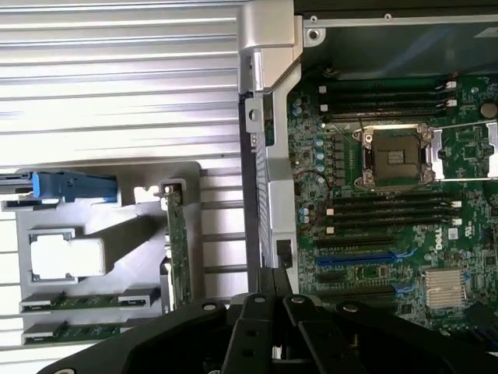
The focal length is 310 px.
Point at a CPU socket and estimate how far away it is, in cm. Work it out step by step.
Position in the image: (394, 149)
Edge pixels: (362, 158), (429, 156)
Span in pixels = √((429 - 362)² + (158 - 156)²) = 67 px
Actual span ≈ 7.8 cm
Depth = focal length × actual span / span in pixels = 310 × 7.8 / 67 = 36.1 cm
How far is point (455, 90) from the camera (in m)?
0.344
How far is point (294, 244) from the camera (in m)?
0.207
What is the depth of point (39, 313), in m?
0.338
